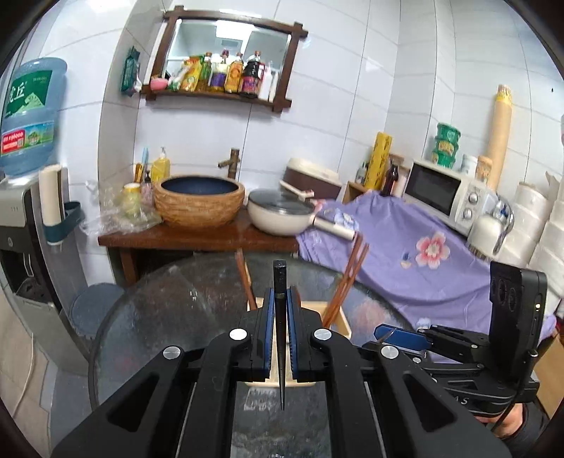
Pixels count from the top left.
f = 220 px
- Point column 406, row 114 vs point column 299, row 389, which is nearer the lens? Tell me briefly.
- Point column 299, row 389, it seems.
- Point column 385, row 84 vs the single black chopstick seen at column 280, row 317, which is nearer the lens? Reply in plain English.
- The single black chopstick seen at column 280, row 317, it seems.
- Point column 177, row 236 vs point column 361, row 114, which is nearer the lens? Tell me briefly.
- Point column 177, row 236, it seems.
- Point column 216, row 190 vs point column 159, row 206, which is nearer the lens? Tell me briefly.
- Point column 159, row 206, it seems.
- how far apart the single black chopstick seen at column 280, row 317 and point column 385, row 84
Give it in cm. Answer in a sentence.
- It comes to 160.4 centimeters.
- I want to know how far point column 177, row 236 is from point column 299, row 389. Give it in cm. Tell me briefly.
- roughly 62.8 centimeters
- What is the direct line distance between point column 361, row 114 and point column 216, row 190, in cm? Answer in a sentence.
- It's about 99.7 centimeters.
